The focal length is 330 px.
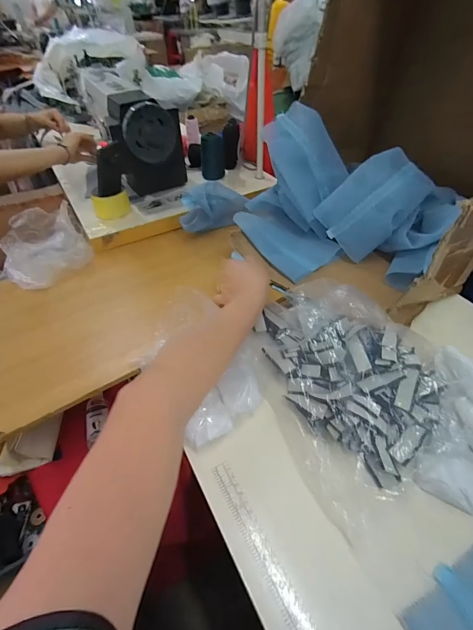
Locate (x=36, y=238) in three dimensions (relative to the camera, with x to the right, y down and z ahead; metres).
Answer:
(-0.411, -0.157, 0.668)

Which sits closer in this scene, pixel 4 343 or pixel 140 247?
pixel 4 343

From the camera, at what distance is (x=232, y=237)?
0.66m

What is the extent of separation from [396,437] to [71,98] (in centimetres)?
176.3

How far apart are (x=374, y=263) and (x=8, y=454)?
2.352 feet

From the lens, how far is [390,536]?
1.077 ft

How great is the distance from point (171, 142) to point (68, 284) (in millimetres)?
417

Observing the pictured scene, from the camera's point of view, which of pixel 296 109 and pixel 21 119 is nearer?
pixel 296 109

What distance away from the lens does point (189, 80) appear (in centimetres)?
157.9

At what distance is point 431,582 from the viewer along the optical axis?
30.3 centimetres

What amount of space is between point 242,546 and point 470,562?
0.22 metres

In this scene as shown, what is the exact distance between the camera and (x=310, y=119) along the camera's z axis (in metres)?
0.62

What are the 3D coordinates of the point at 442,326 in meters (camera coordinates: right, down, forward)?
(0.326, 0.018, 0.514)

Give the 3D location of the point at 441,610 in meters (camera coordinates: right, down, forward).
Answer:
(0.184, 0.266, 0.292)

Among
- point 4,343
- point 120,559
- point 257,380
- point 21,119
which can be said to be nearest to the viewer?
point 120,559

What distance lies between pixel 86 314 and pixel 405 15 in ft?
3.20

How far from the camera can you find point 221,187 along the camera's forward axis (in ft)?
2.43

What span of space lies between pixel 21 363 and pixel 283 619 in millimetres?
466

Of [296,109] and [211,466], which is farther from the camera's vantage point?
[296,109]

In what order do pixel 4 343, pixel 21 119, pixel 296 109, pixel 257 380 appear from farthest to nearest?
pixel 21 119 → pixel 296 109 → pixel 4 343 → pixel 257 380

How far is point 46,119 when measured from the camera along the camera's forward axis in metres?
1.12

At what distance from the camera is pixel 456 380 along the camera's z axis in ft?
1.35

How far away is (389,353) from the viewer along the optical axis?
0.42 m
